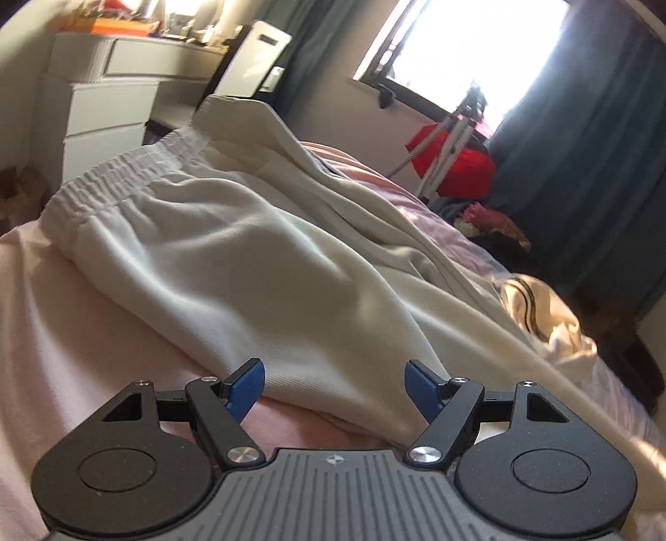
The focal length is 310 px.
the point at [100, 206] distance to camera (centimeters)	17
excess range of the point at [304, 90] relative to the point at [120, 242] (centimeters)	136
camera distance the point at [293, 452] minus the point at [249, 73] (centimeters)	-95
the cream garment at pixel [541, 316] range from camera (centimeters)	44
